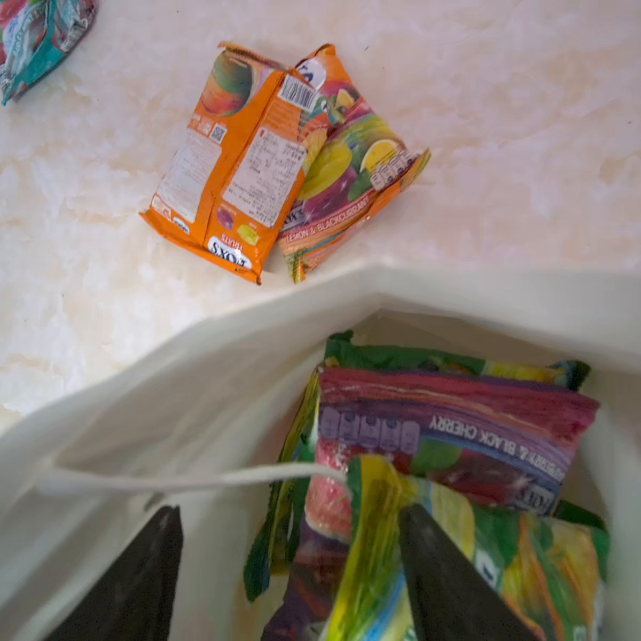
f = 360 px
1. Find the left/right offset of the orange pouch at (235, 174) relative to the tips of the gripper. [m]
0.037 to the left
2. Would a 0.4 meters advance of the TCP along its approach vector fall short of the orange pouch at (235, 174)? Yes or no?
No
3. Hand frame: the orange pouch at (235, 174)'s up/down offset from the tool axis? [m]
0.057 up
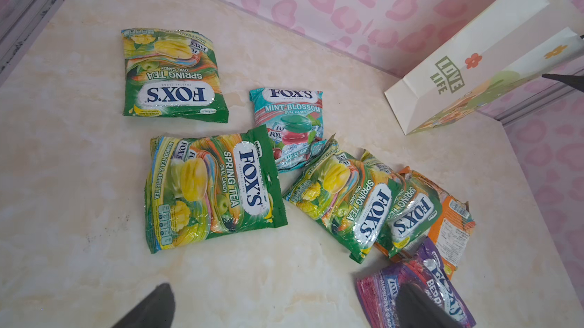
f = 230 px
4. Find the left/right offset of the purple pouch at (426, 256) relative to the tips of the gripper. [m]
0.225 to the right
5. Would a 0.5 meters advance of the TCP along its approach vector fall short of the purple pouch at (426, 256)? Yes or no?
No
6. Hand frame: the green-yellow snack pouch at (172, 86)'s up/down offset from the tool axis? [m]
0.030 up
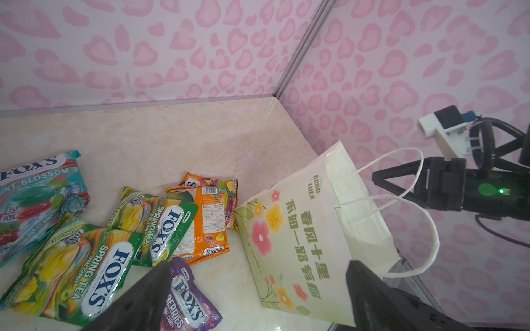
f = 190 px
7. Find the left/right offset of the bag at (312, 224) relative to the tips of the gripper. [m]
0.082 to the right
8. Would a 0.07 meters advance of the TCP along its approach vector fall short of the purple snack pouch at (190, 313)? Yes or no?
Yes
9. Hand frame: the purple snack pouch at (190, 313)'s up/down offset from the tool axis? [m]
0.273 down
